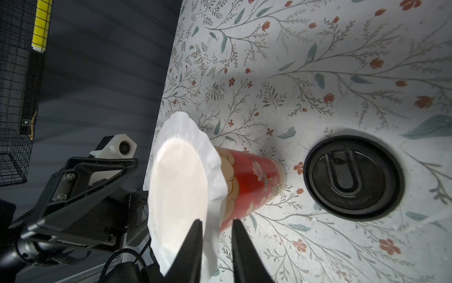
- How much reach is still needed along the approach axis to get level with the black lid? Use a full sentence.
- The fingertips would draw level with the black lid after a forward move of 7.4 cm.
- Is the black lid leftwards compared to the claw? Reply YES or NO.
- NO
